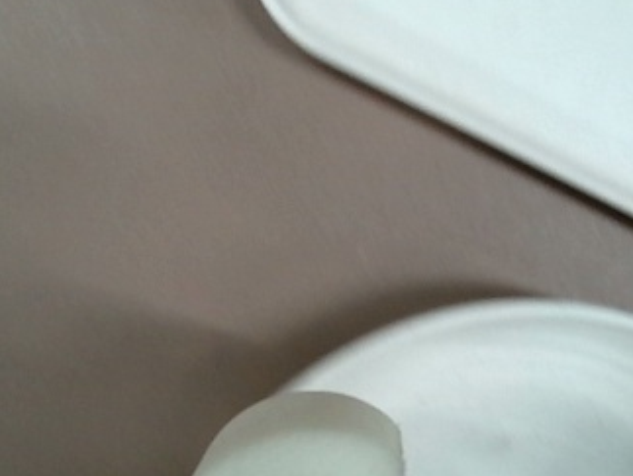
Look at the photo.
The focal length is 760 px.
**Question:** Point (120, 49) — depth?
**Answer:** 20.6 cm.

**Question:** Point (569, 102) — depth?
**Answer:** 21.2 cm.

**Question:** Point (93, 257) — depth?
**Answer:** 21.0 cm.

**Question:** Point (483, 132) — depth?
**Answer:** 21.1 cm.

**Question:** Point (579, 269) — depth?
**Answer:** 22.2 cm.

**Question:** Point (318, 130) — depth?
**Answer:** 21.2 cm.

